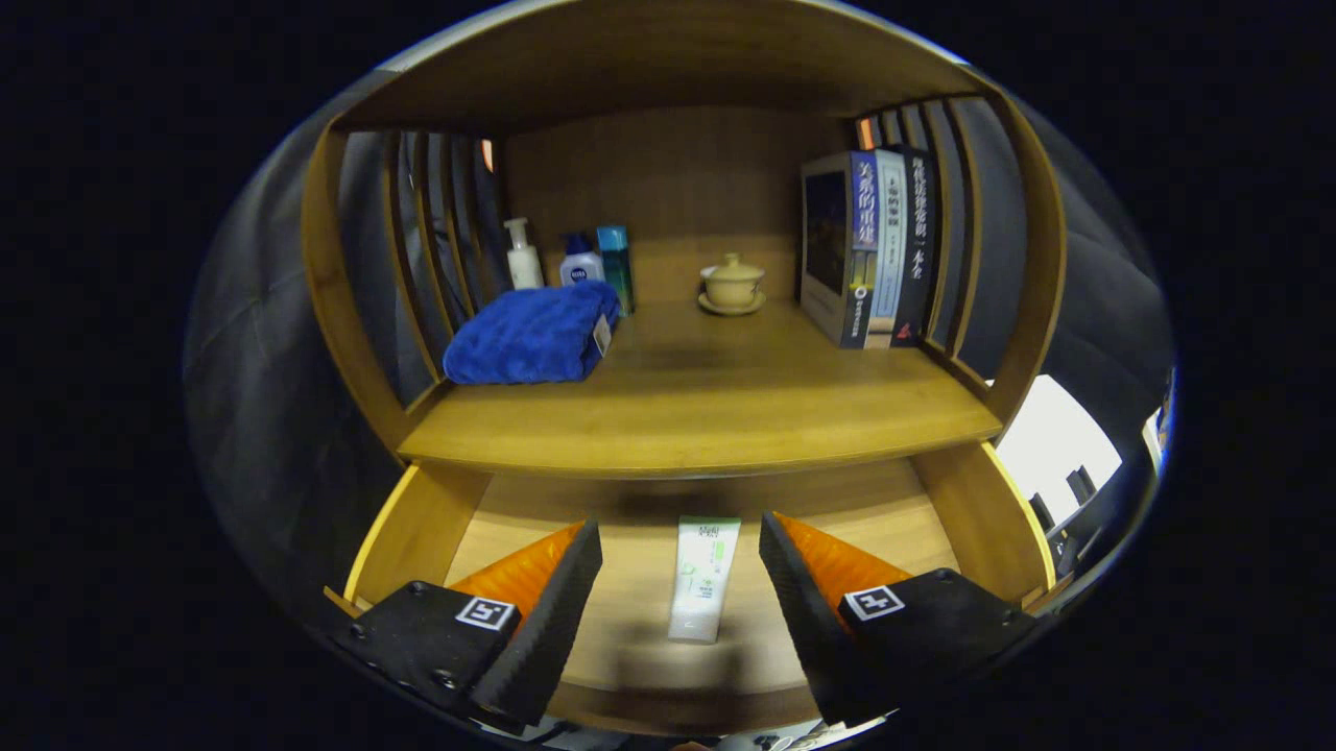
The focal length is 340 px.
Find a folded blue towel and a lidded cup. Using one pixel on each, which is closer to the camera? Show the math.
Folded blue towel: at (532, 336), depth ≈ 31.5 cm
Lidded cup: at (732, 283), depth ≈ 41.6 cm
Depths: 31.5 < 41.6
Closer: folded blue towel
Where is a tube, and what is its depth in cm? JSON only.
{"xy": [705, 577], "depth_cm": 24.9}
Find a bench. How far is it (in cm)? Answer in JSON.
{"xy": [699, 417], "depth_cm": 26.9}
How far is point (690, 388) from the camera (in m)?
0.31
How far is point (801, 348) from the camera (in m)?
0.36
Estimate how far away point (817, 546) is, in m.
0.11
